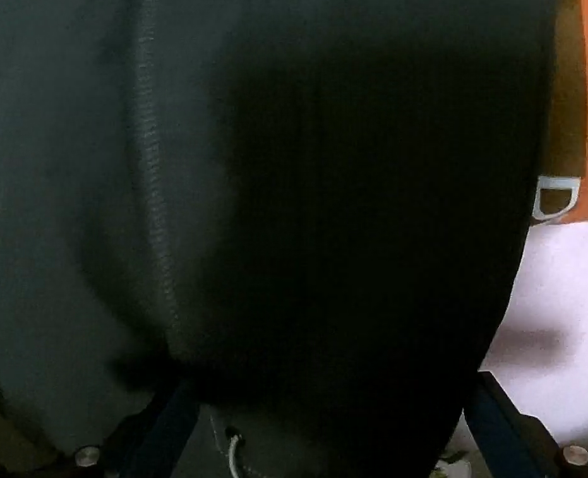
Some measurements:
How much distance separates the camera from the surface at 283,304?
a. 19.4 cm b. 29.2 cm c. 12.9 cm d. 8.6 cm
d.

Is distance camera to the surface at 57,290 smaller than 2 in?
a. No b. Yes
a.

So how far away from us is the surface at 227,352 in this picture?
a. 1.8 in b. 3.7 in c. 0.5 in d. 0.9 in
b.

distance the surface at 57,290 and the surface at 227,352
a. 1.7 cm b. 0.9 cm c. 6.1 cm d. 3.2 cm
c.

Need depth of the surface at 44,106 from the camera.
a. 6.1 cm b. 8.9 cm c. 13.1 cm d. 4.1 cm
b.

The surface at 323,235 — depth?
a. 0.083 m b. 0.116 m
a.

